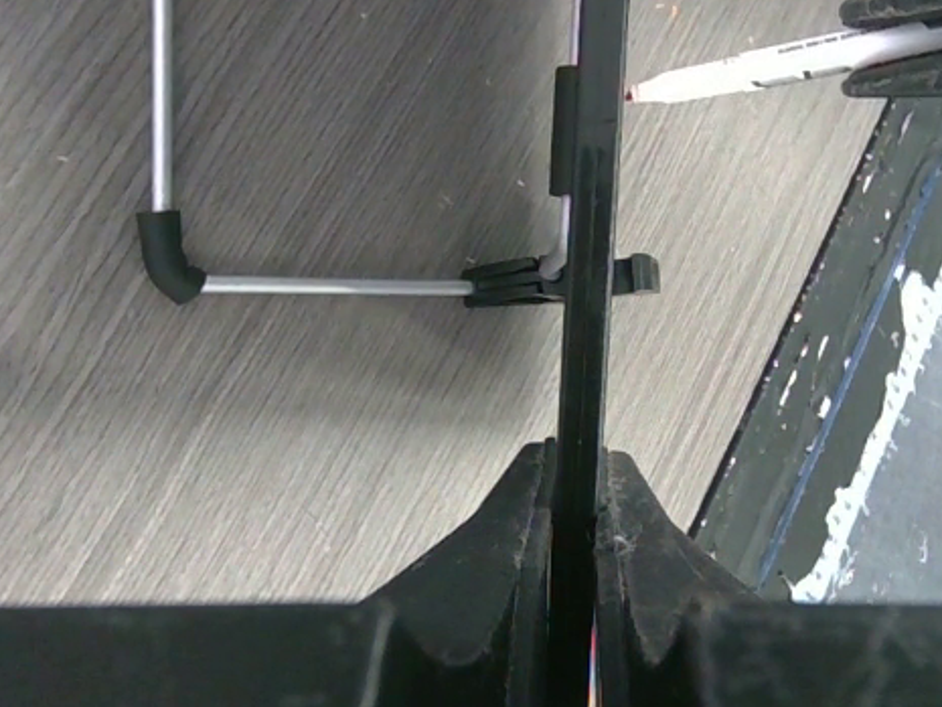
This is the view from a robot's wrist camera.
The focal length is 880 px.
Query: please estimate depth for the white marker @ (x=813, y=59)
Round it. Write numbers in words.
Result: twenty-two centimetres
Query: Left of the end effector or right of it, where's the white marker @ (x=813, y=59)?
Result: right
